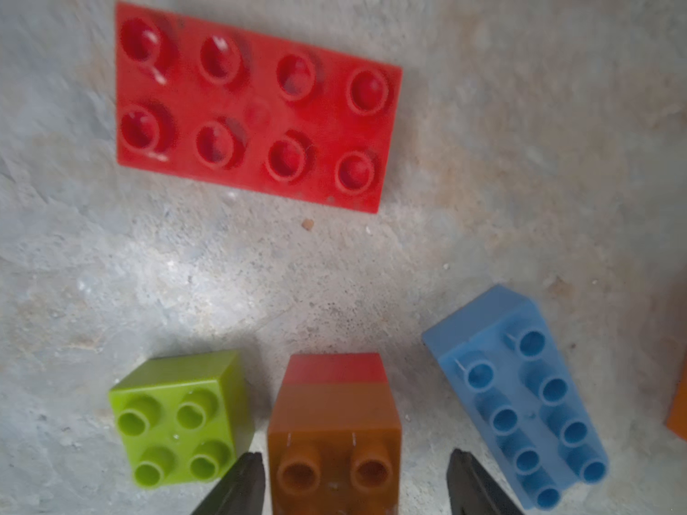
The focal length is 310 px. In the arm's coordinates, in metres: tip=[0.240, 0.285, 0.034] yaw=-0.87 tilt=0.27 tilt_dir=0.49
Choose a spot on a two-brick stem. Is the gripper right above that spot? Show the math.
Two-brick stem: pixel (335, 427)
Going straight down, the gripper lands at: (356, 465)
Gap right in the picture ≈ -0.006 m
Gap up in the picture ≈ 0.025 m
Picture right, in the arm's axes = (cos(yaw), sin(yaw)) = (cos(-0.87), sin(-0.87)) = (0.645, -0.764)
Picture up, in the arm's axes = (-sin(yaw), cos(yaw)) = (0.764, 0.645)
Move = gap right · picture right + gap up · picture up = -0.006 · (0.645, -0.764) + 0.025 · (0.764, 0.645) = (0.015, 0.021) m
Target = tip + move = (0.240, 0.285) + (0.015, 0.021) = (0.255, 0.306) m
Length of the move = √(0.015² + 0.021²) = 0.026 m
Lined up (within 0.02 m)? 0.026 ≥ 0.02, so no
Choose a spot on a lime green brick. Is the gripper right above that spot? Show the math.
Lime green brick: pixel (176, 416)
Going straight down, the gripper lands at: (356, 465)
Gap right in the picture ≈ -0.052 m
Gap up in the picture ≈ 0.018 m
Picture right, in the arm's axes = (cos(yaw), sin(yaw)) = (cos(-0.87), sin(-0.87)) = (0.645, -0.764)
Picture up, in the arm's axes = (-sin(yaw), cos(yaw)) = (0.764, 0.645)
Move = gap right · picture right + gap up · picture up = -0.052 · (0.645, -0.764) + 0.018 · (0.764, 0.645) = (-0.020, 0.051) m
Target = tip + move = (0.240, 0.285) + (-0.020, 0.051) = (0.220, 0.336) m
Length of the move = √((-0.020)² + 0.051²) = 0.055 m
Lined up (within 0.02 m)? 0.055 ≥ 0.02, so no
